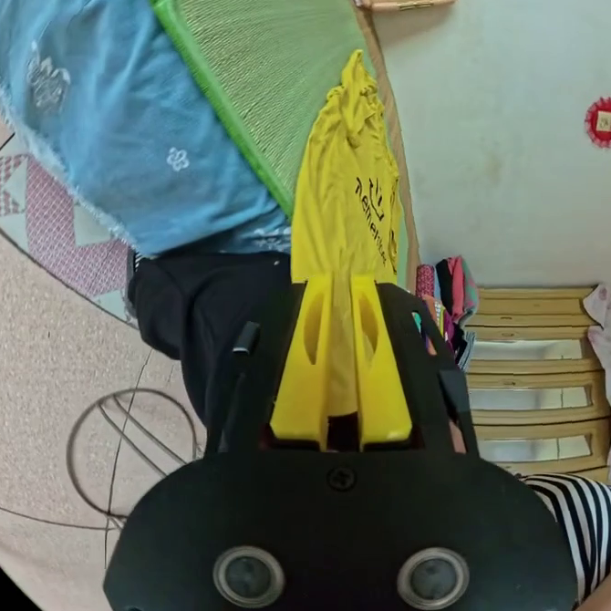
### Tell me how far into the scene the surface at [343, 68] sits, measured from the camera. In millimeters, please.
382 mm

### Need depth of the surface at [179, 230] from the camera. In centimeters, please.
28.7 cm

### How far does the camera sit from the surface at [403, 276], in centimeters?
108.7 cm

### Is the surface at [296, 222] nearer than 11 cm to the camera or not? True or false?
False

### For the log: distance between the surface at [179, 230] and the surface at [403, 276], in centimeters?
99.7 cm

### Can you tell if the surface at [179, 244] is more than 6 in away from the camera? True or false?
True

